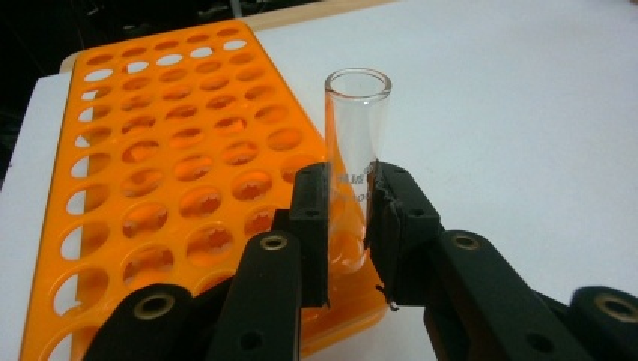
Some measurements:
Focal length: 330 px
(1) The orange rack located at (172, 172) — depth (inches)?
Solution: Approx. 5.9 inches
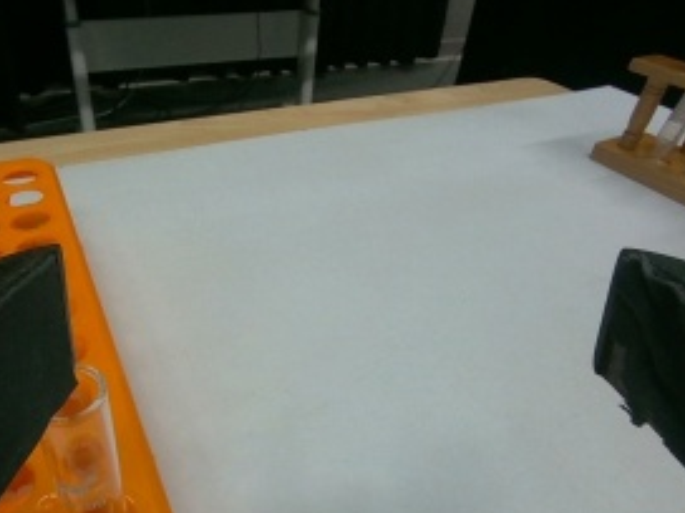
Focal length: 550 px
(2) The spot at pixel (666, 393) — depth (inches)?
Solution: Approx. 3.2 inches
